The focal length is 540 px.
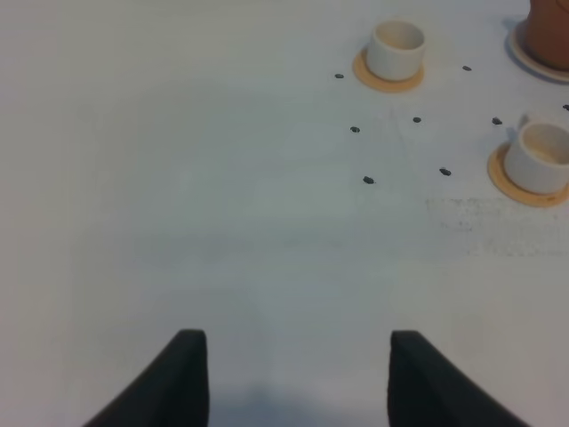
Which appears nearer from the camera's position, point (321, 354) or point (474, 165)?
point (321, 354)

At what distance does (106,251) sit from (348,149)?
199 mm

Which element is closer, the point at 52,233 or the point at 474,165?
the point at 52,233

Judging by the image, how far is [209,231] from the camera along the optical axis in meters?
0.375

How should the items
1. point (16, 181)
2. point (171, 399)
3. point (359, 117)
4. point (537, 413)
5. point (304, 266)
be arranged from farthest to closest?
point (359, 117) > point (16, 181) > point (304, 266) > point (537, 413) > point (171, 399)

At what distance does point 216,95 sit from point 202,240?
0.515 ft

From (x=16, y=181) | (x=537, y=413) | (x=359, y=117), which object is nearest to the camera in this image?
(x=537, y=413)

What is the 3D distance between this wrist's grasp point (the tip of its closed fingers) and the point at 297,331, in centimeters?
20.9

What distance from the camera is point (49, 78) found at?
0.474 m

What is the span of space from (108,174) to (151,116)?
0.234 feet

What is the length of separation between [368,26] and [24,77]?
32.6cm

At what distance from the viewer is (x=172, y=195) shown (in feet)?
1.298

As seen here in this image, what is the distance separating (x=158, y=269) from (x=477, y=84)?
0.328 meters

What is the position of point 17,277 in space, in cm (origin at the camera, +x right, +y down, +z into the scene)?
(-17.4, 3.8, 34.7)

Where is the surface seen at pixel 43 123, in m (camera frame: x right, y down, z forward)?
(-0.198, -0.075, 0.438)

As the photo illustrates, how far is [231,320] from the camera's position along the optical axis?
1.089 feet

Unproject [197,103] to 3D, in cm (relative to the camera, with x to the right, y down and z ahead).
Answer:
(-7.8, -9.7, 46.1)

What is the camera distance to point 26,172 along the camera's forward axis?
40.5cm

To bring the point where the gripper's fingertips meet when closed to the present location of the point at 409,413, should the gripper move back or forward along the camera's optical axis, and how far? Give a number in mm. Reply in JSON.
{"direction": "back", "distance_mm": 18}

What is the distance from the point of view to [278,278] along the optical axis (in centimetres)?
35.2

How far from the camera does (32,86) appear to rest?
0.467 metres

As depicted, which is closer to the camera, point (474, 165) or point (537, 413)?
point (537, 413)

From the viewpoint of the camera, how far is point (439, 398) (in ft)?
0.297

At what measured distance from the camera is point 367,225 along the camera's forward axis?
1.256ft

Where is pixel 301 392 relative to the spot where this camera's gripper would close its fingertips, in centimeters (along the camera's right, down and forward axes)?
(0.4, 6.9, 18.1)

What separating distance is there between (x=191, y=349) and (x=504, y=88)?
1.502 feet

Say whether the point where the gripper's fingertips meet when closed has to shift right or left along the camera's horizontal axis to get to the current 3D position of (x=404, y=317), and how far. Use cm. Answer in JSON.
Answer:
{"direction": "right", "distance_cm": 6.8}
